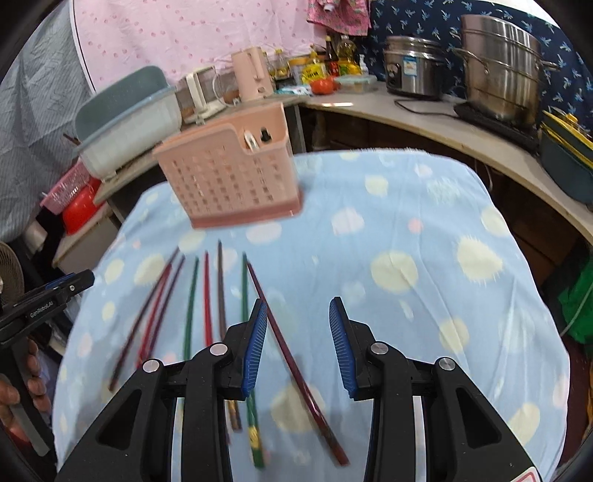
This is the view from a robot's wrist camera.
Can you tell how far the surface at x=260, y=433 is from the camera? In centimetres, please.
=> Roughly 14.6 cm from the viewpoint.
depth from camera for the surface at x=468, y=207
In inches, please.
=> It's about 9.8 in away.
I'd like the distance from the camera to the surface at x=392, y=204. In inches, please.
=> Estimated at 11.4 in.
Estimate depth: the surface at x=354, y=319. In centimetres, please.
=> Depth: 20.3 cm.
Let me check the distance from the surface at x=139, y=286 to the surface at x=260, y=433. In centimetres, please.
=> Roughly 27.1 cm in a straight line.
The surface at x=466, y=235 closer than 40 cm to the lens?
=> Yes.
